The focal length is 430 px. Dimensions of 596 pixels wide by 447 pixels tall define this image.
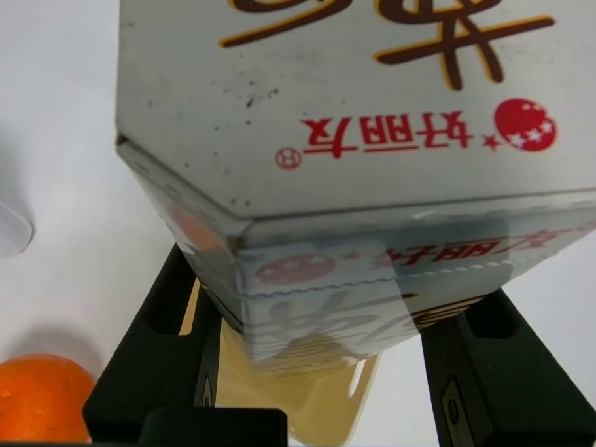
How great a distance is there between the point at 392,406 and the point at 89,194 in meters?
0.299

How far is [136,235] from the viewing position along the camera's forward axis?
346 mm

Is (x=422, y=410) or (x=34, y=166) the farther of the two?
(x=34, y=166)

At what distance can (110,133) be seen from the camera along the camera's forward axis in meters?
0.377

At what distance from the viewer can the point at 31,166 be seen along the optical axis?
0.357 meters

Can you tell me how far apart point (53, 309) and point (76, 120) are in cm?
17.2

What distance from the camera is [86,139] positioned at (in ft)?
1.218

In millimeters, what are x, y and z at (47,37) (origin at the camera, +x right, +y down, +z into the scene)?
(-248, -184, 405)

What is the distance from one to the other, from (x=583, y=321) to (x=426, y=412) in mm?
160

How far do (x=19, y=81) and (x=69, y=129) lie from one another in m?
0.075

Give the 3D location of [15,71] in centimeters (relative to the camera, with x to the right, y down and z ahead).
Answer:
(-27.0, -14.5, 38.8)

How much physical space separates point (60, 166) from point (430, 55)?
38.0cm

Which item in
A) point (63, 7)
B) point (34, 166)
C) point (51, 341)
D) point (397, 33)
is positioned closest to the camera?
point (397, 33)

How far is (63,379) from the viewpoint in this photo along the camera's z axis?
0.250m

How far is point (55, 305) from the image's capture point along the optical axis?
0.321 metres

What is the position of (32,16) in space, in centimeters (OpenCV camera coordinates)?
(-26.8, -20.9, 41.1)

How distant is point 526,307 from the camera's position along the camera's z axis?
0.365 m

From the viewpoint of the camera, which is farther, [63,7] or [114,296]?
[63,7]

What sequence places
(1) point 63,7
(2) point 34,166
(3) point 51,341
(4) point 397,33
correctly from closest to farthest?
(4) point 397,33 → (3) point 51,341 → (2) point 34,166 → (1) point 63,7

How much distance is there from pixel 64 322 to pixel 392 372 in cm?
25.6

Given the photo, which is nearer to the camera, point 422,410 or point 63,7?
point 422,410

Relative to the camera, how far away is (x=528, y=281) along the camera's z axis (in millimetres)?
373

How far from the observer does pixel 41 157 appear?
36.1cm
